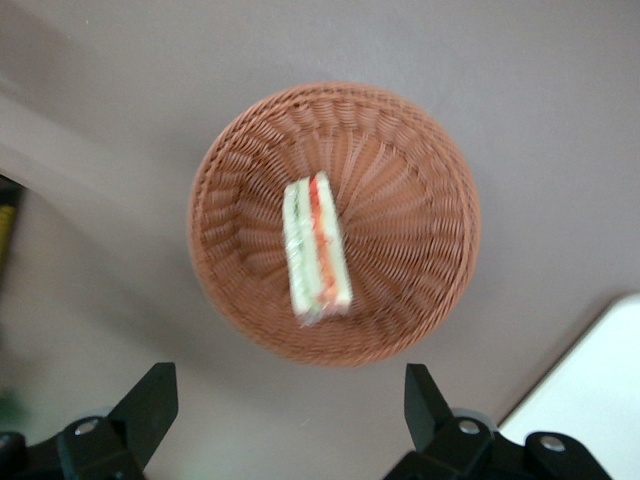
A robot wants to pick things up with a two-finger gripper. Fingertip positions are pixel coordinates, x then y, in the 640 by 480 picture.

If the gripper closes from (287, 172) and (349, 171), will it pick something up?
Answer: No

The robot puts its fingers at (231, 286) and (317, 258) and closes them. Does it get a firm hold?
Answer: No

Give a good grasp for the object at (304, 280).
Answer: [[284, 275], [356, 270]]

